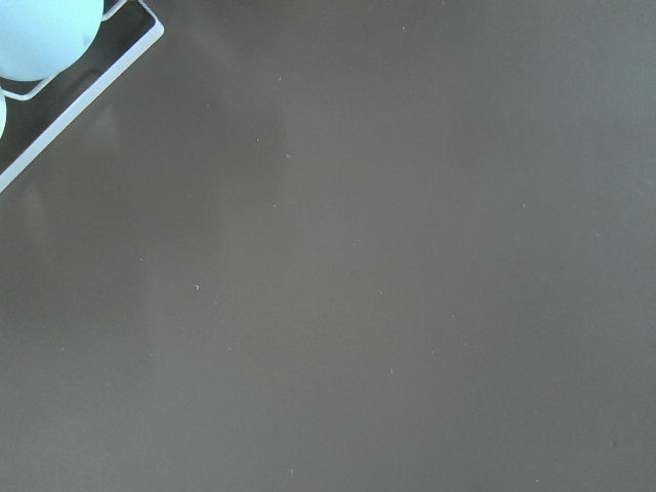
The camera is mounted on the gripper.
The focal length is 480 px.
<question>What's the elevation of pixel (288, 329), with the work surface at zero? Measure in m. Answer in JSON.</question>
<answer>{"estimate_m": 0.000}</answer>
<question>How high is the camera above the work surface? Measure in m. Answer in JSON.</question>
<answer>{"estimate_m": 0.328}</answer>
